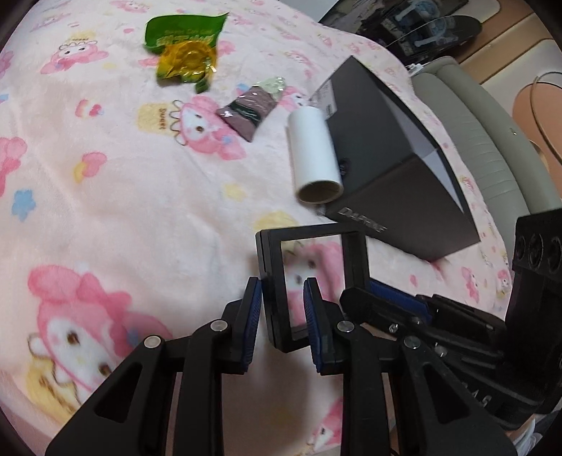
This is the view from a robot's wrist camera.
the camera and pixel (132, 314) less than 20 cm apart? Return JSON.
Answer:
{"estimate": true}
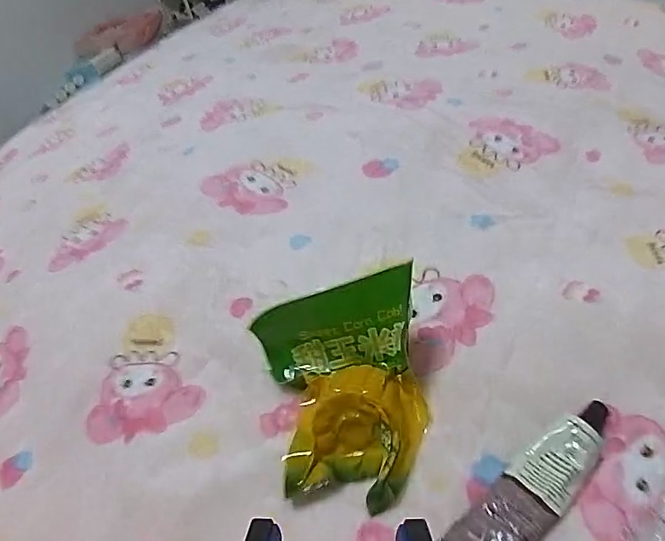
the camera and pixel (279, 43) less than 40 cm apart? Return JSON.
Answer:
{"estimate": false}
